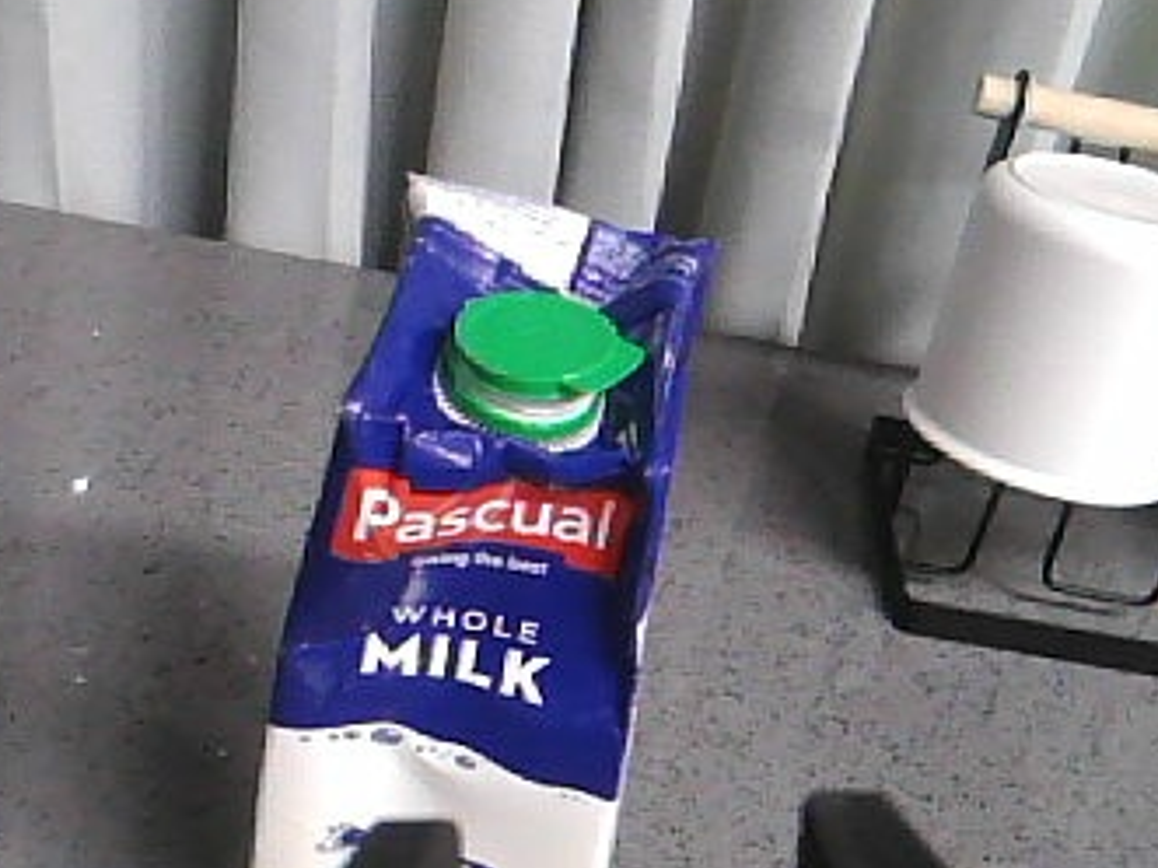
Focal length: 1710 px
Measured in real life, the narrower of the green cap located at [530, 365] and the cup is the green cap.
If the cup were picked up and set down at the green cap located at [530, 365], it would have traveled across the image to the left.
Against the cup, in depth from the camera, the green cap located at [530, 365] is closer.
